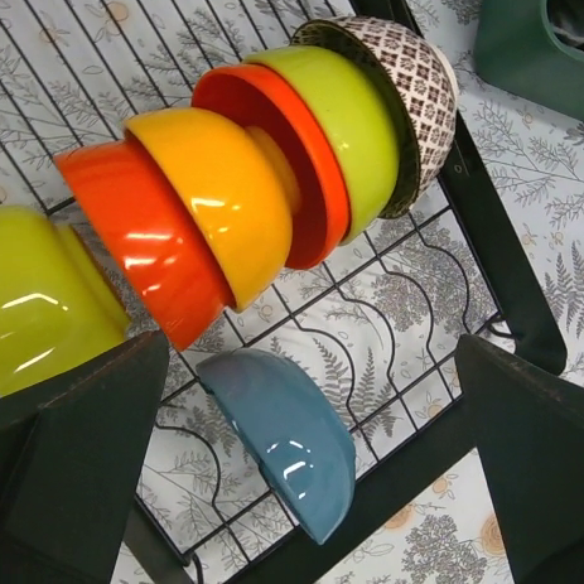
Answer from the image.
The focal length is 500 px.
Does the blue bowl at <288, 433> surpass 3 inches in width?
Answer: no
What would the blue bowl at <288, 433> measure tip to tip? A rough figure will do. Spell it out.
Answer: four inches
How far away from the viewer does the blue bowl at <288, 433> sit? A rough figure will do. Spell it out.
Answer: nine inches
